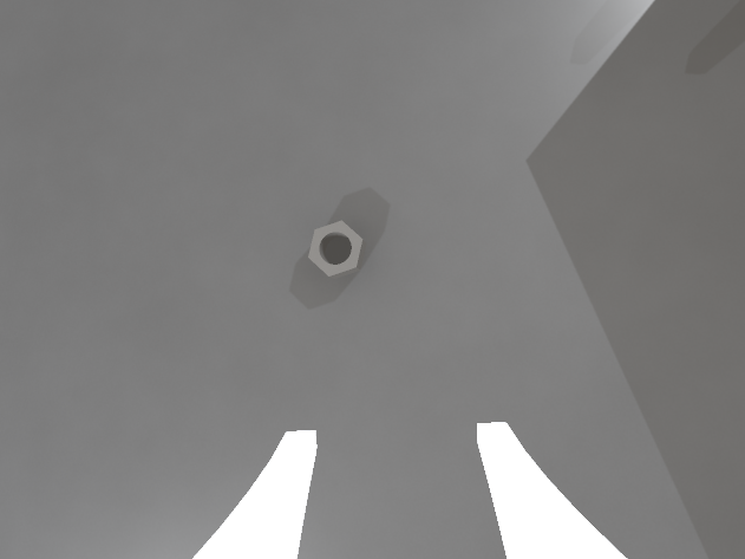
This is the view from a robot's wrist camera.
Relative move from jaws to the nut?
Left: 2.7 centimetres, up: 2.4 centimetres, forward: 9.1 centimetres
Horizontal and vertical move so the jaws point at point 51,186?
Left: 14.8 centimetres, up: 4.3 centimetres
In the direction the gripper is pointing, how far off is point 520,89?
Approximately 11.3 centimetres
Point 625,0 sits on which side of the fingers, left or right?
Right
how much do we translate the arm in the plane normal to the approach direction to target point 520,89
Right: 5.3 centimetres, up: 8.3 centimetres
